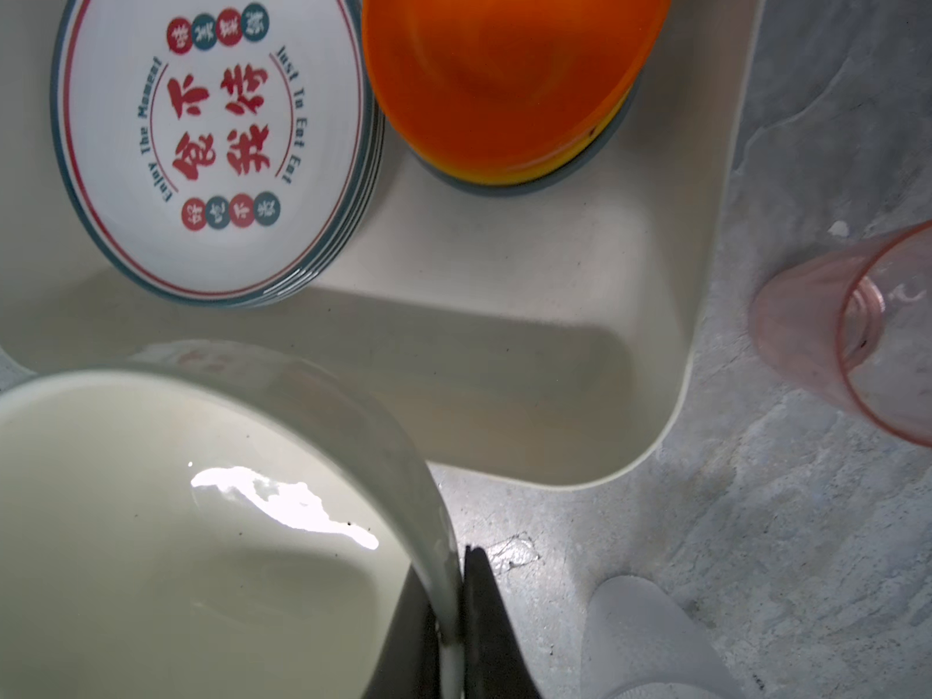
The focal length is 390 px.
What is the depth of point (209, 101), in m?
0.229
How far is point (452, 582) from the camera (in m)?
0.076
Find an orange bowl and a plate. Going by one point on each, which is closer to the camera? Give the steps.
Orange bowl: pixel (496, 78), depth ≈ 15.7 cm
Plate: pixel (212, 110), depth ≈ 22.9 cm
Comparison: 15.7 < 22.9
Answer: orange bowl
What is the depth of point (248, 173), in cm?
22.9
